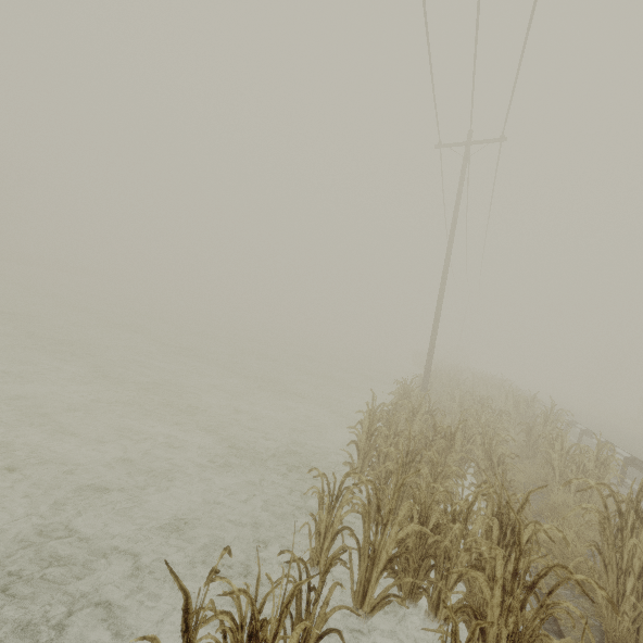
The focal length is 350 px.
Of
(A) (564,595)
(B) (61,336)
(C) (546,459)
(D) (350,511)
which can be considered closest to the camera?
(D) (350,511)

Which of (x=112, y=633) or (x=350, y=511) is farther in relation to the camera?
(x=350, y=511)

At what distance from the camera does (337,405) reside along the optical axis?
540 inches

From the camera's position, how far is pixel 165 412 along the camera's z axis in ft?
29.2

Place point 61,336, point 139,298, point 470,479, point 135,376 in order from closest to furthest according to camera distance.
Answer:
point 470,479
point 135,376
point 61,336
point 139,298

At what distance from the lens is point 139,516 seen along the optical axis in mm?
4794

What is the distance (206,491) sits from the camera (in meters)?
5.76

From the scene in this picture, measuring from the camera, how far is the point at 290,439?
353 inches

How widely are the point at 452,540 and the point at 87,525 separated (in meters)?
4.54

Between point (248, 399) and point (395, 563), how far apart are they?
8.37 m

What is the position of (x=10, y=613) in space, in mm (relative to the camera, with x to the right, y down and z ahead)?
(-2852, 2684, 3132)

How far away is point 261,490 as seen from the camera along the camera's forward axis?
6170 mm

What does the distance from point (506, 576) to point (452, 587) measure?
2.09ft

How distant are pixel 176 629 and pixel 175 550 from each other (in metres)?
1.10

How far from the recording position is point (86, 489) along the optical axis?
5.13 m

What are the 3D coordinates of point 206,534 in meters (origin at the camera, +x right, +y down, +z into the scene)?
(-1.58, 2.96, 4.72)

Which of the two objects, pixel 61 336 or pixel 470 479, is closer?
pixel 470 479

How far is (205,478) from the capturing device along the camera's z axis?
6163 mm

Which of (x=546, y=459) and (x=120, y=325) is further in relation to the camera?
(x=120, y=325)

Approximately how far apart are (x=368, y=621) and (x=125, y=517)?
11.2ft
